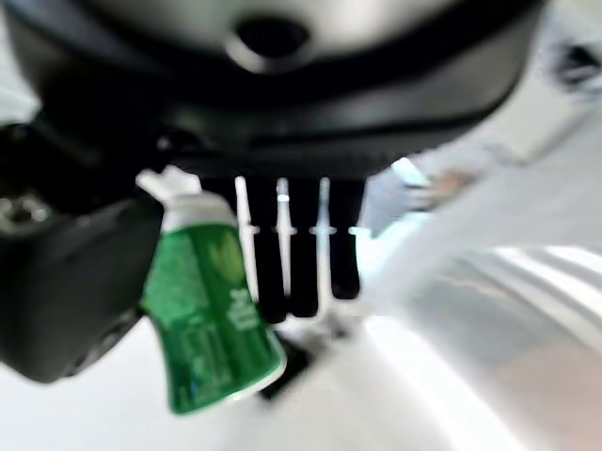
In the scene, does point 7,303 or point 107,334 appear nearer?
point 7,303

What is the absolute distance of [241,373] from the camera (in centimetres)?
9.2

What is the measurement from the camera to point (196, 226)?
0.312 ft

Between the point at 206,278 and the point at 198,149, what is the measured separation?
0.046m

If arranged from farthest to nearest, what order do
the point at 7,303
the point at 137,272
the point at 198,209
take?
the point at 198,209 > the point at 137,272 > the point at 7,303

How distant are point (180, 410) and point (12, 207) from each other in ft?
0.245

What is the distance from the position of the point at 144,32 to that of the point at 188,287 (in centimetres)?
7.1

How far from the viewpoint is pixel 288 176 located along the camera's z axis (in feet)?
0.262

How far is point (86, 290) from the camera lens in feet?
0.199

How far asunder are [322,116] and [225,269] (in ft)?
0.206

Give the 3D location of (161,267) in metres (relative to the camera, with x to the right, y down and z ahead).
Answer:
(-0.045, 0.011, 0.093)

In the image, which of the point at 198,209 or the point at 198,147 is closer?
the point at 198,147

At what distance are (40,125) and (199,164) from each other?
30 millimetres

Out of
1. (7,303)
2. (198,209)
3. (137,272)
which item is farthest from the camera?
(198,209)

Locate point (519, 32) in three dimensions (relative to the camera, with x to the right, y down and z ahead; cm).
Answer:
(3.5, -3.2, 4.4)

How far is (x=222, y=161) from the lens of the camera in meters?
0.069

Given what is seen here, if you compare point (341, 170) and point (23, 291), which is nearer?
point (23, 291)

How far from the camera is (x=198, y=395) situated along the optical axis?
91 millimetres

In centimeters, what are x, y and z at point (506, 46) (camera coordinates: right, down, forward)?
(3.4, -3.1, 4.5)

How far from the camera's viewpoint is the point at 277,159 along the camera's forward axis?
6.7cm

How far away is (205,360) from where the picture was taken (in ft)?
0.298

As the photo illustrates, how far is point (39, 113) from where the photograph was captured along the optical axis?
53 mm

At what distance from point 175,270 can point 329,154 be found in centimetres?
6.3
